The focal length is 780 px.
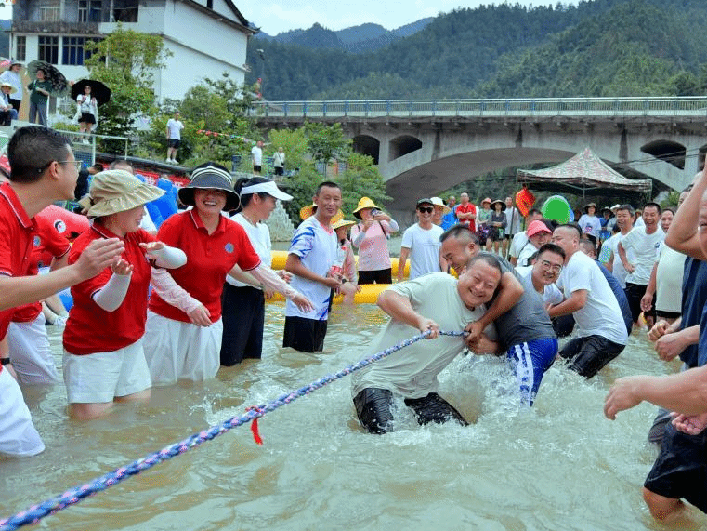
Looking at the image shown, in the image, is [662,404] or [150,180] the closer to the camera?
[662,404]

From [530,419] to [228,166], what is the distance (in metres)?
21.7

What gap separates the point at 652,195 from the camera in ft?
139

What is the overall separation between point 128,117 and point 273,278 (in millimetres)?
21493

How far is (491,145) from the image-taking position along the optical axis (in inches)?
1561

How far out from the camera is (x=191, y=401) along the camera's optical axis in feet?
18.3

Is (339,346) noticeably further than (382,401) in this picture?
Yes

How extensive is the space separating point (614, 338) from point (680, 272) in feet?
3.06

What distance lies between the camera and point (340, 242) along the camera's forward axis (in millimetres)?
10406

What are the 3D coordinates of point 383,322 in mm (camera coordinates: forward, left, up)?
(10798, -413, -787)

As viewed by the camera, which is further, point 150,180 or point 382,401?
point 150,180

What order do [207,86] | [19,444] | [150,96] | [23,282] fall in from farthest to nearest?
[207,86]
[150,96]
[19,444]
[23,282]

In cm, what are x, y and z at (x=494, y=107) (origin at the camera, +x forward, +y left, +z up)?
(3901, -708, 792)

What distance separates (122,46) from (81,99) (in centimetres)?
1584

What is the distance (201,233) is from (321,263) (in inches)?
79.9

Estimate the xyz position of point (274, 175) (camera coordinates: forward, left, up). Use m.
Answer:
(28.79, 2.92, 3.34)

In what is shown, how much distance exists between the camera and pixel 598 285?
6.92 m

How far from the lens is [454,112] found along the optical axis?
131 ft

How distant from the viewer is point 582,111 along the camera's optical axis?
37019 mm

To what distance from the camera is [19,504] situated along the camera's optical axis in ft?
12.3

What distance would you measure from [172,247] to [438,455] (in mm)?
2152

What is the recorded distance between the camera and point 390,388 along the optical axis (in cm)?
509

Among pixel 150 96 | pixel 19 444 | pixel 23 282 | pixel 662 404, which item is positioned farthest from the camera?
pixel 150 96
